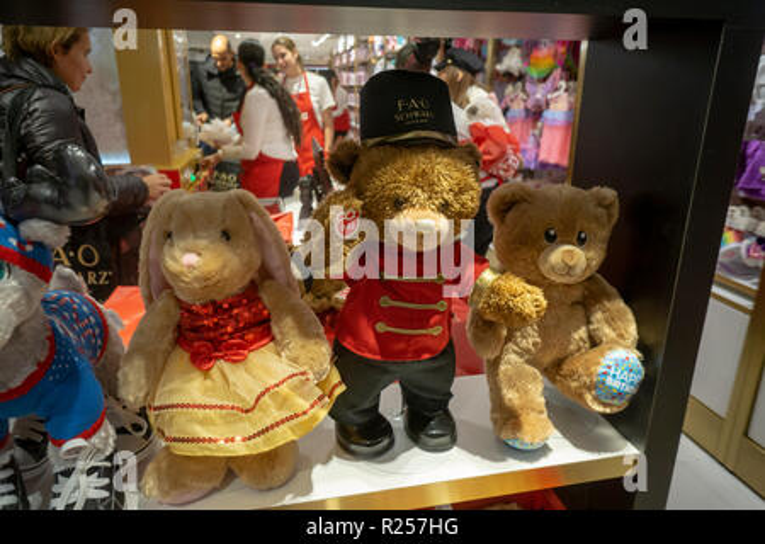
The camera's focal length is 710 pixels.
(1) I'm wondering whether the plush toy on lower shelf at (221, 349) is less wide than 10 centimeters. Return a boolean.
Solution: false
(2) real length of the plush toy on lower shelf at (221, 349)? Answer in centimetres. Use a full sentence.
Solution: A ruler laid along the plush toy on lower shelf at (221, 349) would read about 36.3 centimeters.
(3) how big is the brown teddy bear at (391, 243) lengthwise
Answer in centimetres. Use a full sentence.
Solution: A ruler laid along the brown teddy bear at (391, 243) would read about 49.9 centimeters.
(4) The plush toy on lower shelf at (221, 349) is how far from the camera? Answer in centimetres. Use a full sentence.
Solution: Looking through the camera, the plush toy on lower shelf at (221, 349) is about 89.5 centimeters away.
